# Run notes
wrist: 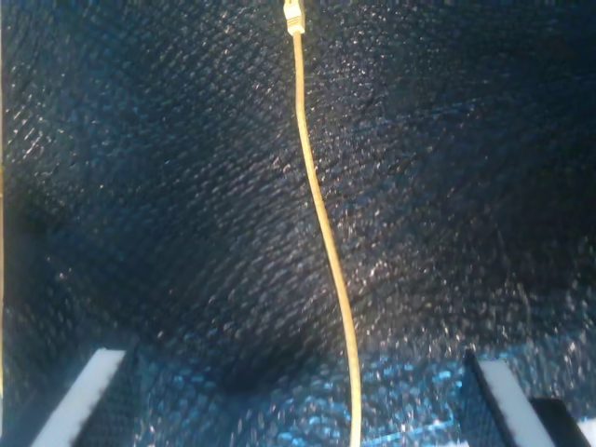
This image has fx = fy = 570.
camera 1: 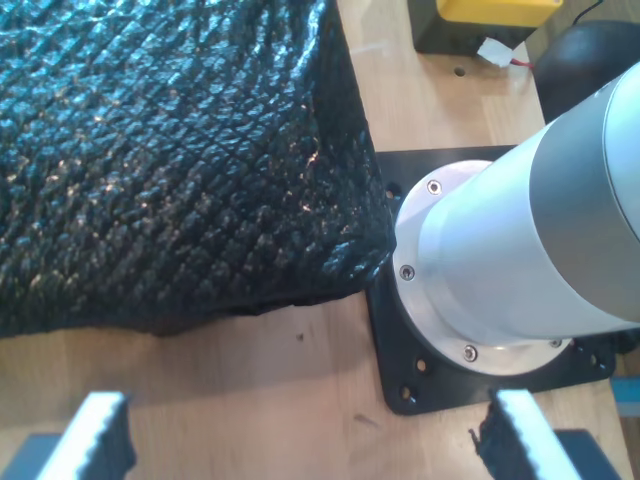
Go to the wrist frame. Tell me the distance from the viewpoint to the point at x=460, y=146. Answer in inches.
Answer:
About 15.6 inches.
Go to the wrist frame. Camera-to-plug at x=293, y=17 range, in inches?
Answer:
About 16.8 inches.
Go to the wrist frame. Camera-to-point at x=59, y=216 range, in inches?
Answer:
About 15.5 inches.
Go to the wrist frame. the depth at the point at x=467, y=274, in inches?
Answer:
About 14.7 inches.
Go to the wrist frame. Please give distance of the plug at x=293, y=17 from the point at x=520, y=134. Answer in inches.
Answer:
About 7.3 inches.
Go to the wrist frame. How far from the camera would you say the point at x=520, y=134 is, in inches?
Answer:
About 15.6 inches.
